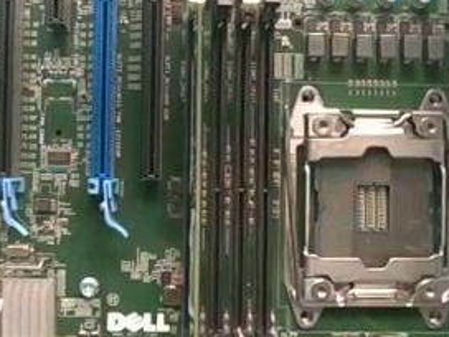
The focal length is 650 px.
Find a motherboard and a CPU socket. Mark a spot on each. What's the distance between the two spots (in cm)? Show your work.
Motherboard: at (226, 126), depth ≈ 28.1 cm
CPU socket: at (372, 238), depth ≈ 28.0 cm
Offset across the image ≈ 7.9 cm
Depth offset = 28.1 - 28.0 = 0.1 cm
Total distance = √(offset across the image² + depth offset²) = √(7.9² + 0.1²) = 7.9 cm
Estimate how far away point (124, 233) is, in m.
0.264
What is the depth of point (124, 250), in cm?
28.0
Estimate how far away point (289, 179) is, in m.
0.277
